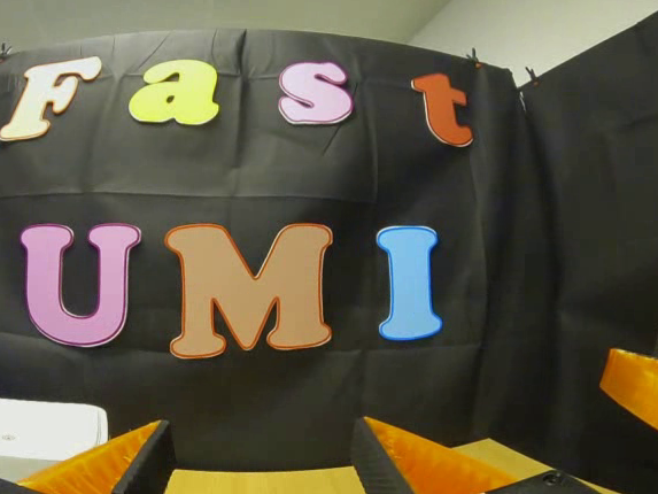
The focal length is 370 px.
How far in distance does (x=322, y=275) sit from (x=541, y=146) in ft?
2.394

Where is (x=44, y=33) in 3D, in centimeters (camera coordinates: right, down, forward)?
(-175.8, -163.7, 140.7)

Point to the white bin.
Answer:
[20, 437]

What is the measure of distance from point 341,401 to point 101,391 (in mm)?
502

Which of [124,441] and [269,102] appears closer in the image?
[124,441]

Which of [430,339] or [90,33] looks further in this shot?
[90,33]

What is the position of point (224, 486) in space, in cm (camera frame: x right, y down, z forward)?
(-18.7, 55.8, 56.7)

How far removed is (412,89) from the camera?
0.842 m

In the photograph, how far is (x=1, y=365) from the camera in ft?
1.676

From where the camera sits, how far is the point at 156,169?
686 mm

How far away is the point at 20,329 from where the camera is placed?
54.8cm

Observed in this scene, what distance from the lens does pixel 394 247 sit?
750 mm

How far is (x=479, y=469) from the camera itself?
9.5cm

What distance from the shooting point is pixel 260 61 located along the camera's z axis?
31.63 inches

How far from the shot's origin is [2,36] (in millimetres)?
1245

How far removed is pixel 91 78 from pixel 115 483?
1.019 metres

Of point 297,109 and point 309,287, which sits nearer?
point 309,287

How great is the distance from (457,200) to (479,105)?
1.123ft
